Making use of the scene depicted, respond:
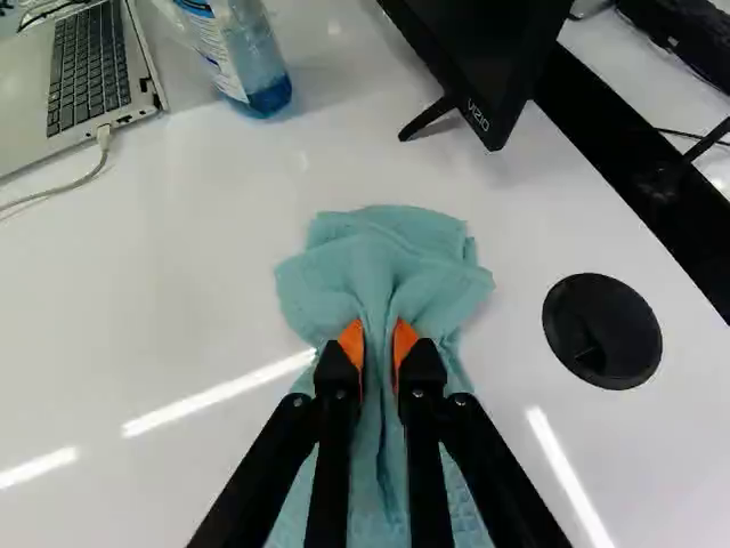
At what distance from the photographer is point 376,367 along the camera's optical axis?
0.16 metres

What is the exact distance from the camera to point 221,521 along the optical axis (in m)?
0.08

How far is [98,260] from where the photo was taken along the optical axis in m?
0.24

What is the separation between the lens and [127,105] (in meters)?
0.29

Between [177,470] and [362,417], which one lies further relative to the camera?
[177,470]

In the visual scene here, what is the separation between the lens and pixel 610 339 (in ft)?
0.66

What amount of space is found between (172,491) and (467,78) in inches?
14.41

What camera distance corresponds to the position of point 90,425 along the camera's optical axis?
192 mm

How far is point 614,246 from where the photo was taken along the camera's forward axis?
0.753ft

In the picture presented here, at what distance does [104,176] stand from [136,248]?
107 millimetres

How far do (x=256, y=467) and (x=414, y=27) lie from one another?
0.35 metres

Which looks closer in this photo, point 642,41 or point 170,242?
point 170,242

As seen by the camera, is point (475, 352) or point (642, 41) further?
point (642, 41)

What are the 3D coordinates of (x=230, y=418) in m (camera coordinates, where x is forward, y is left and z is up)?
(0.192, 0.103, -0.095)

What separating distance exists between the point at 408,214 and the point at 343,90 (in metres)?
0.20

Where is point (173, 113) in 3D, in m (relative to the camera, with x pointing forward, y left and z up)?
(0.305, 0.231, 0.195)

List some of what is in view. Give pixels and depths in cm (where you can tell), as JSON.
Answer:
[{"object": "pale cable", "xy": [70, 187]}, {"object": "bottle", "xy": [268, 88], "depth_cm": 27.2}, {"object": "round black insert", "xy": [601, 331], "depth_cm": 20.4}, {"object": "black monitor", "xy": [485, 70], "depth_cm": 19.1}, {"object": "green towel", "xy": [388, 263], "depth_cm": 18.2}, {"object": "open laptop", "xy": [86, 74], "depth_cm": 31.9}]

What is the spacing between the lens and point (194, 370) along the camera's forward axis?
8.06 inches
